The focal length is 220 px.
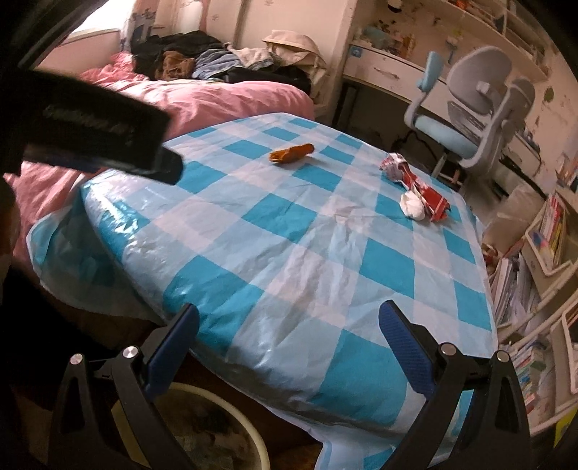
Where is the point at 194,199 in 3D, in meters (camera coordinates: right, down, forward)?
(-0.087, -0.040, 0.190)

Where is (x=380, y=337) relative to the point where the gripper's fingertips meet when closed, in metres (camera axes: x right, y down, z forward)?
(0.060, 0.026, 0.001)

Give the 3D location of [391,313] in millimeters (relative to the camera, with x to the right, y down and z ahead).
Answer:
(49, 33, 94)

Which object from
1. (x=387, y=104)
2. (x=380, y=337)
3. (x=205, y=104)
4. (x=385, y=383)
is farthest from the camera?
(x=387, y=104)

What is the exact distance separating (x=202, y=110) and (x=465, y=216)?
0.517m

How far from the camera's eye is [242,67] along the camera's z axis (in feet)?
2.183

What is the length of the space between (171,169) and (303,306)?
0.112m

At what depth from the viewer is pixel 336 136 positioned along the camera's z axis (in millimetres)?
422

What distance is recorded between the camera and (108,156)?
4.7 centimetres

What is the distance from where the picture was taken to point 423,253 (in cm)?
20.8

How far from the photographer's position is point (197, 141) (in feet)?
0.926

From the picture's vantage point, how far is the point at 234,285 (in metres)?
0.137

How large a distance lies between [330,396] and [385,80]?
1.155m

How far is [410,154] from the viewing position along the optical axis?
120.6 cm

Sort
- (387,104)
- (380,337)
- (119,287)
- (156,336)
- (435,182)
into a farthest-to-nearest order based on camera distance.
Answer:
(387,104)
(435,182)
(119,287)
(380,337)
(156,336)

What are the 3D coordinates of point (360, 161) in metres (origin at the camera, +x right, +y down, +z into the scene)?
(0.125, -0.143, 0.356)

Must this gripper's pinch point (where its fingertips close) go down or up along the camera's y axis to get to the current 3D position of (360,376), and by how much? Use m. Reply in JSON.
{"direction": "down", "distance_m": 0.041}

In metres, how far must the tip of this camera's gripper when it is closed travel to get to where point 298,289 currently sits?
0.019

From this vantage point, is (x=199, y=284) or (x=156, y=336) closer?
(x=156, y=336)

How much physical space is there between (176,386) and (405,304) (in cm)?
26.5

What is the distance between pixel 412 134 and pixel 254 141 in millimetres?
1343

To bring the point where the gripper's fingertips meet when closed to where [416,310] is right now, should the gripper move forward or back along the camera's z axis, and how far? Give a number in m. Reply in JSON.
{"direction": "forward", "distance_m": 0.023}

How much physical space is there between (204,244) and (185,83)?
733 mm

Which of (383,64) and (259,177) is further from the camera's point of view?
(383,64)

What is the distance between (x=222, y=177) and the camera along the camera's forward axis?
0.227 meters

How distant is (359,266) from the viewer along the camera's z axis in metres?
0.175

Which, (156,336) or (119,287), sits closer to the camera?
(156,336)
